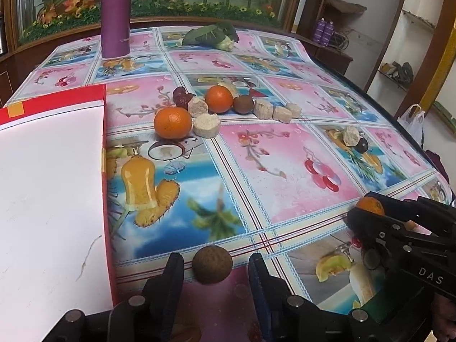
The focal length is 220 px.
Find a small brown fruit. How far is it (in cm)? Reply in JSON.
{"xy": [212, 264], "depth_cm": 12.3}
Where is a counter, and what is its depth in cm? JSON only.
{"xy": [290, 160], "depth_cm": 21.5}
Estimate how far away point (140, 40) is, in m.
0.425
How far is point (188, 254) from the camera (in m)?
0.139
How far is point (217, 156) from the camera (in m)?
0.200
